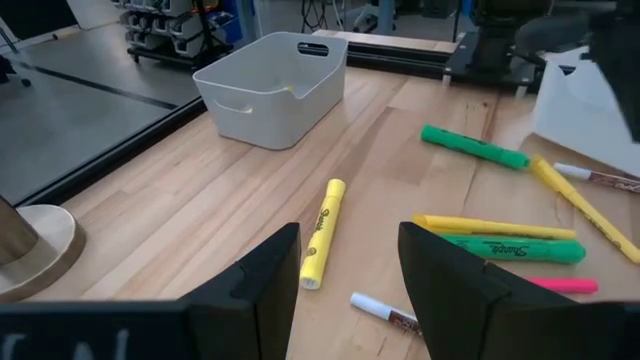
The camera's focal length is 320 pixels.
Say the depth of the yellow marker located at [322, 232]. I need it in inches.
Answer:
The camera is 11.1 inches from the yellow marker located at [322, 232].
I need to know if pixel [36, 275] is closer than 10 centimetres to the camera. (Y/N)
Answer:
N.
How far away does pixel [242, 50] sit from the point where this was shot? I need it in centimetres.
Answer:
46.5 centimetres.
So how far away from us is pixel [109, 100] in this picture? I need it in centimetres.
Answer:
Maybe 260.6 centimetres.
